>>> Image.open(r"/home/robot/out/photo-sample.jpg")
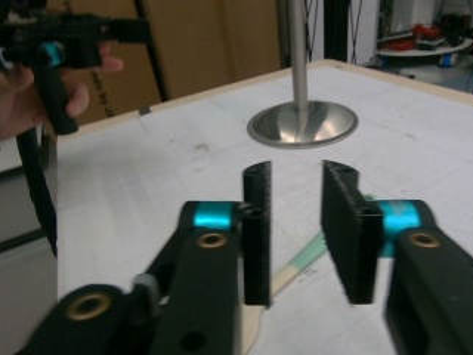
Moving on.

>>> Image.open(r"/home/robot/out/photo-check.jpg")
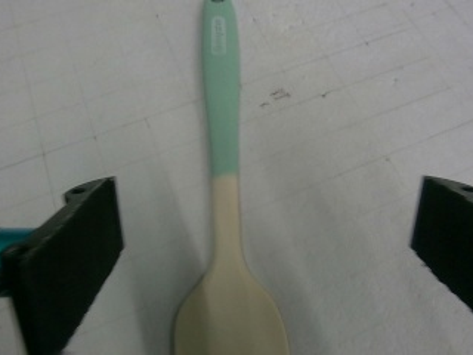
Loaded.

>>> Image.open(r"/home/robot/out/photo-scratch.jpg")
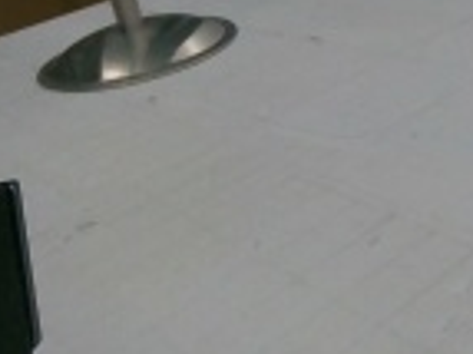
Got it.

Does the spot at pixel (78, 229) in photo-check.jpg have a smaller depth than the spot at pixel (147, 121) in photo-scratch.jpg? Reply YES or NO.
YES.
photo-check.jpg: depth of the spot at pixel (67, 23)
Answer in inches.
Around 6.6 inches.
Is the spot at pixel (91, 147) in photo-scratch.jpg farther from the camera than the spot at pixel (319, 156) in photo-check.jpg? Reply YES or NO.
YES.
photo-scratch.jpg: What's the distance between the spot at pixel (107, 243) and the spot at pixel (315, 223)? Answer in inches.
Around 3.4 inches.
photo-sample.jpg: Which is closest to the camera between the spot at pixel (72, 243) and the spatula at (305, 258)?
The spatula at (305, 258).
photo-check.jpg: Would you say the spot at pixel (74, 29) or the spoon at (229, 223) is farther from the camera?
The spot at pixel (74, 29).
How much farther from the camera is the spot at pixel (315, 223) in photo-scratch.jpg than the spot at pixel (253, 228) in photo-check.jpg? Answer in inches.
5.5 inches.
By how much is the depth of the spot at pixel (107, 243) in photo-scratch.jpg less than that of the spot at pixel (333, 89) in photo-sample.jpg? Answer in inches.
9.0 inches.
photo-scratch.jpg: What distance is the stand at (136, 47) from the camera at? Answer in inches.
Around 20.3 inches.
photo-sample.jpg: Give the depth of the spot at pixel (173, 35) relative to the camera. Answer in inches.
Around 67.4 inches.
